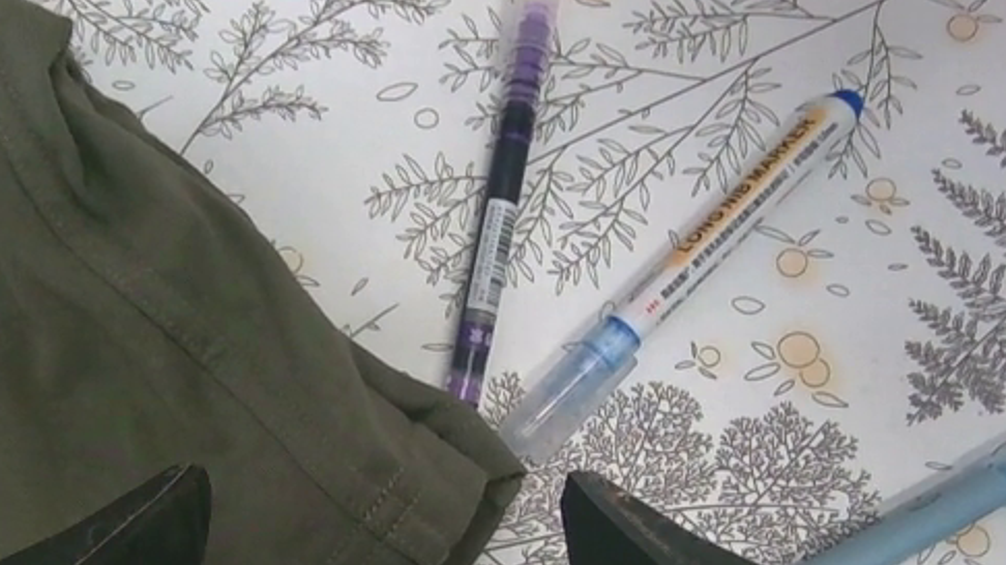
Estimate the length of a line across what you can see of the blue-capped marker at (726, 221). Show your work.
Physical span ≈ 13.2 cm
Edges: (515, 451), (846, 92)
Span in pixels = √((846 - 515)² + (451 - 92)²) = 488 px
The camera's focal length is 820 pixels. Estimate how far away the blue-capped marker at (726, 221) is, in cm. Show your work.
Depth = focal length · physical span / span in pixels = 820 · 13.2 / 488 = 22.2 cm
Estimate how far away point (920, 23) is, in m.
0.230
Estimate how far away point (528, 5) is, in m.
0.221
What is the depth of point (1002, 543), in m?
0.211
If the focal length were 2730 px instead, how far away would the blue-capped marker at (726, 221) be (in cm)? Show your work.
Depth = focal length · physical span / span in pixels = 2730 · 13.2 / 488 = 73.8 cm
